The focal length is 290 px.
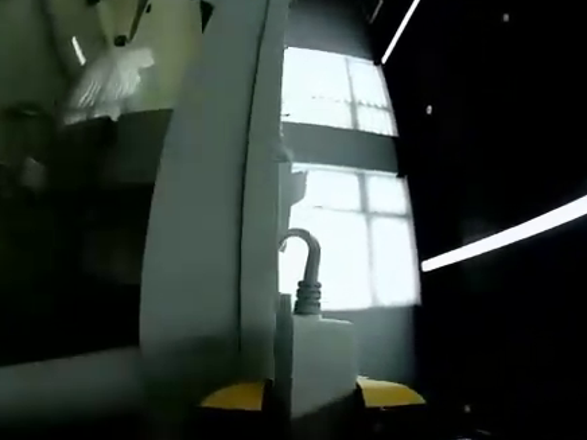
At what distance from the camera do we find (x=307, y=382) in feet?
0.28

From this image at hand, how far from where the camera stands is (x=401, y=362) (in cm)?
255.0

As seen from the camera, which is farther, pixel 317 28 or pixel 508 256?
pixel 317 28

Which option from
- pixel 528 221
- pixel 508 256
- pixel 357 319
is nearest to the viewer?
pixel 528 221

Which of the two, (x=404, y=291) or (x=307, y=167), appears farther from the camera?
(x=307, y=167)

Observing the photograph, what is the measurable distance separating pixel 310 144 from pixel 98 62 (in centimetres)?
327.9

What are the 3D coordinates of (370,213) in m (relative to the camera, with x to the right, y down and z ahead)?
(0.877, -0.085, 3.125)

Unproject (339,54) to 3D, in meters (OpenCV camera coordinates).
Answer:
(0.730, -2.797, 4.107)

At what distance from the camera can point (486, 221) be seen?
222.8 cm

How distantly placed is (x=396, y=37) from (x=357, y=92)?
3.557ft

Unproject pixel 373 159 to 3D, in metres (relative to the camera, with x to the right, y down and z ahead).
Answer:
(0.983, -0.766, 3.355)

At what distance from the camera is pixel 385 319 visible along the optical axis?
2700mm

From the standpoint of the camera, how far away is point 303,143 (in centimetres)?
326.3

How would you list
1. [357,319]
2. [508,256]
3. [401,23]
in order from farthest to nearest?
[401,23] > [357,319] > [508,256]

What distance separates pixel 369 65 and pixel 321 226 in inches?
122.08

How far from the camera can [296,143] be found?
3246 millimetres

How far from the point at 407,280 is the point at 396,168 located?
1.41 m

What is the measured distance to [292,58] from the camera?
389.0cm

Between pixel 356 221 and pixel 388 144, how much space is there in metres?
1.24

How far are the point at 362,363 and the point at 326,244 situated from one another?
1299mm

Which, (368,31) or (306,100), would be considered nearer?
(306,100)

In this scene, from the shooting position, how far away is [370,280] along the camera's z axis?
2834 millimetres

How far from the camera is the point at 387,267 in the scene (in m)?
2.92
